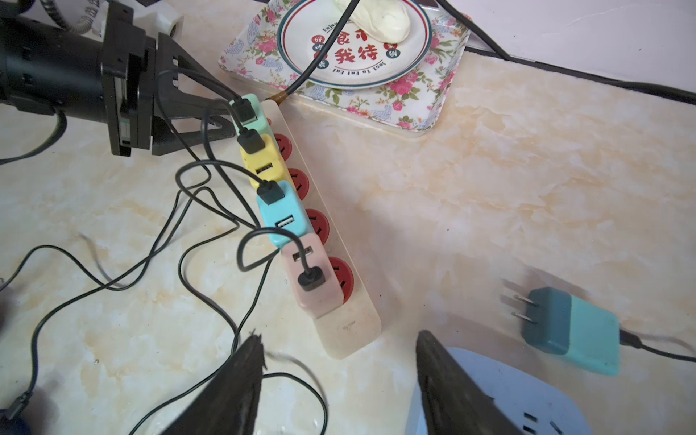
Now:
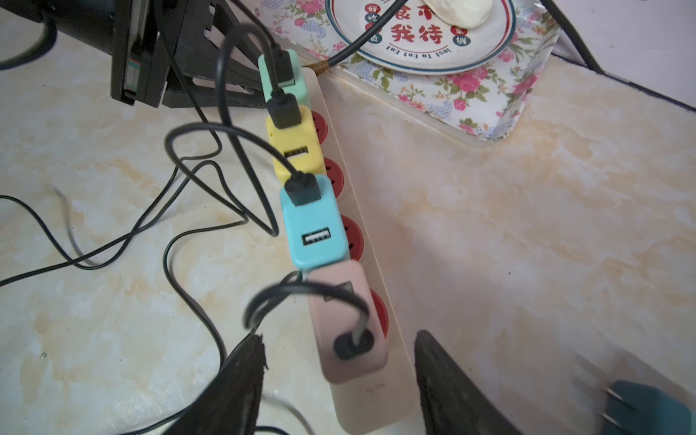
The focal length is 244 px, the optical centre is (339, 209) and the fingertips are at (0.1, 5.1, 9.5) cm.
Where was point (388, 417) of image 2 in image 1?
[363, 342]
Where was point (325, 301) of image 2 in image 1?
[294, 260]
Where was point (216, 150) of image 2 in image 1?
[207, 178]
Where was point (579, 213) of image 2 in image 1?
[497, 174]
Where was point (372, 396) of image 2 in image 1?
[347, 331]
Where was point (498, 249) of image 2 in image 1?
[438, 213]
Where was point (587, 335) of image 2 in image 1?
[509, 263]
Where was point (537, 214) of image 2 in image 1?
[466, 180]
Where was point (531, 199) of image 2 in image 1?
[460, 170]
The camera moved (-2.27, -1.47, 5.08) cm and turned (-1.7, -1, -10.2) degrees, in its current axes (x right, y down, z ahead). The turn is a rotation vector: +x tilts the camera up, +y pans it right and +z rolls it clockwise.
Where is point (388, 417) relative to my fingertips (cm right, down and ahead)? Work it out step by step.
Same point in image 1: (363, 342)
Lens distortion: small
Corrected for the turn = (363, 342) rotated by (1.7, 1, 10.2) degrees = (344, 335)
Disparity in y = 335 − 417 = -82 px
Pixels from centre = 335 − 209 = 126 px
Depth = (focal length × move down − pixels from centre × move ahead) / disparity = (244 × (-1.47) − 126 × 5.08) / (-82) = (-358.68 − 640.08) / (-82) = -998.76 / (-82) = 12.2 cm
Right of the camera ≈ 2.5 cm
Down from the camera ≈ 9.7 cm
From the fingertips = (right, down, depth) − fingertips = (2.5, 9.7, 12.2) − (0.1, 5.1, 9.5) = (2.4, 4.6, 2.7) cm
Between the fingers? no
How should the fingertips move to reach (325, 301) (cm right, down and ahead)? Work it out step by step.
Same point in image 1: (294, 260)
Lens distortion: small
Corrected for the turn = (294, 260) rotated by (1.7, 1, 10.2) degrees = (291, 244)
Disparity in y = 244 − 301 = -57 px
Pixels from centre = 244 − 209 = 35 px
Depth = (focal length × move down − pixels from centre × move ahead) / disparity = (244 × (-1.47) − 35 × 5.08) / (-57) = (-358.68 − 177.8) / (-57) = -536.48 / (-57) = 9.4 cm
Right of the camera ≈ -0.5 cm
Down from the camera ≈ 3.3 cm
From the fingertips = (right, down, depth) − fingertips = (-0.5, 3.3, 9.4) − (0.1, 5.1, 9.5) = (-0.6, -1.8, -0.1) cm
Between the fingers? maybe
